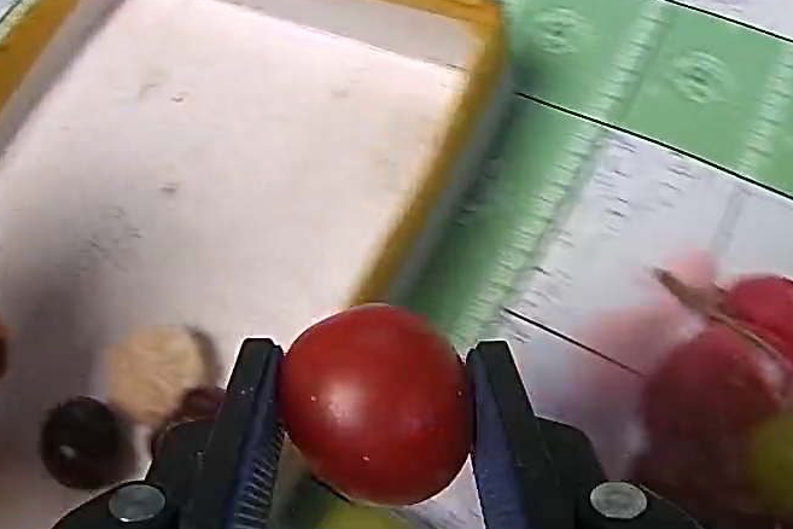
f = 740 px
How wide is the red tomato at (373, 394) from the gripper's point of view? Just about 2.8 cm.
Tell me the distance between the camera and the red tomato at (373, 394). 10.3 cm or so.
